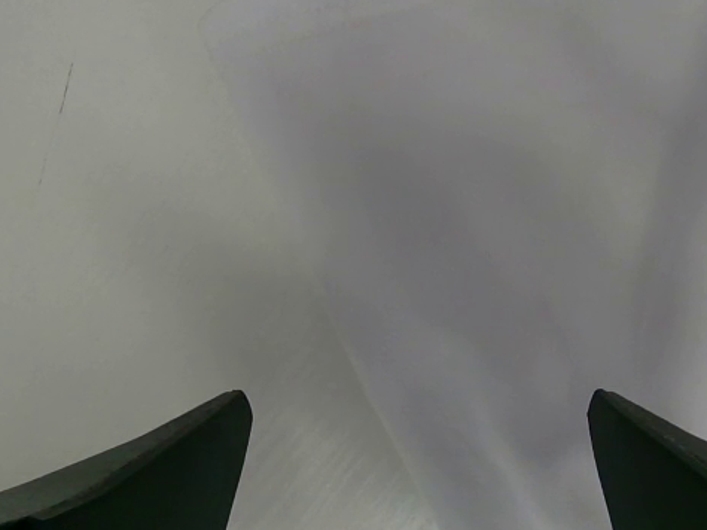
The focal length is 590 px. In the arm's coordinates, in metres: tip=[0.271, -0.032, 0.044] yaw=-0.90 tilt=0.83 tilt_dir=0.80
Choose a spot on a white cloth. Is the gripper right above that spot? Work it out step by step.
White cloth: pixel (566, 183)
Going straight down, the gripper lands at: (435, 384)
Offset right in the image: about 0.040 m
Offset up in the image: about 0.063 m
Image right, in the arm's axes = (cos(yaw), sin(yaw)) = (cos(-0.90), sin(-0.90)) = (0.622, -0.783)
Image up, in the arm's axes = (-sin(yaw), cos(yaw)) = (0.783, 0.622)
Move = offset right * image right + offset up * image up = 0.040 * (0.622, -0.783) + 0.063 * (0.783, 0.622) = (0.074, 0.008) m
Target = tip + move = (0.271, -0.032) + (0.074, 0.008) = (0.345, -0.024) m
Length of the move = sqrt(0.074^2 + 0.008^2) = 0.074 m
Lined up (within 0.02 m)? 0.074 >= 0.02, so no
